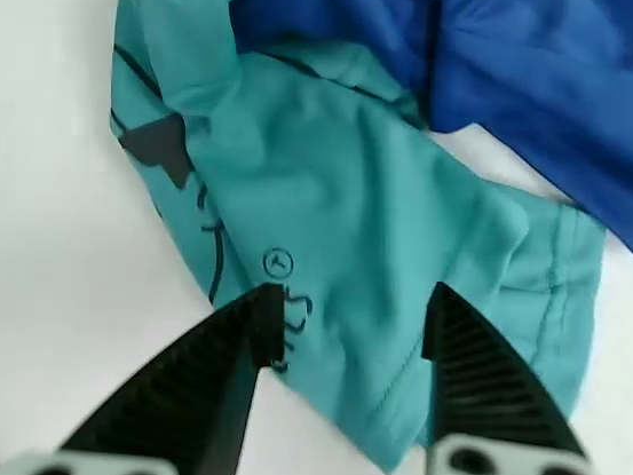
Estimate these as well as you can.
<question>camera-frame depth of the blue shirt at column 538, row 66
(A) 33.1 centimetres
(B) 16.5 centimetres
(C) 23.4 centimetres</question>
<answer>B</answer>
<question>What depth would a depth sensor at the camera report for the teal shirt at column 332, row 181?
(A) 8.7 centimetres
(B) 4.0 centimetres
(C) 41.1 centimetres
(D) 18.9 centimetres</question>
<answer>D</answer>
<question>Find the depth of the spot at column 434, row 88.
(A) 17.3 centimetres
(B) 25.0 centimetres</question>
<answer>A</answer>
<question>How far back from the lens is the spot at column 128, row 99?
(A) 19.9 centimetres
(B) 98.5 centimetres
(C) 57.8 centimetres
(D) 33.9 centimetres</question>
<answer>A</answer>
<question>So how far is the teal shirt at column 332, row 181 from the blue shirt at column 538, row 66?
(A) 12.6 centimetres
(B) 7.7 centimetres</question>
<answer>B</answer>
